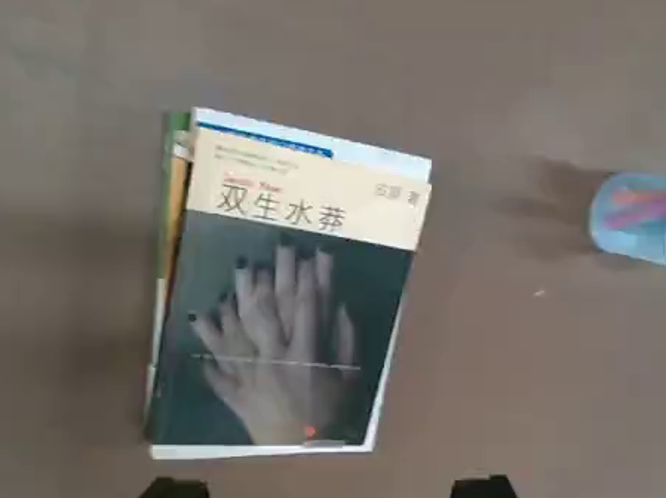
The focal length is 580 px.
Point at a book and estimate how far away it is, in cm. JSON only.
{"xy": [301, 236], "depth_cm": 38.2}
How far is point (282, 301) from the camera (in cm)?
39.0
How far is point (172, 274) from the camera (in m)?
0.367
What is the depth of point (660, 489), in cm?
74.4
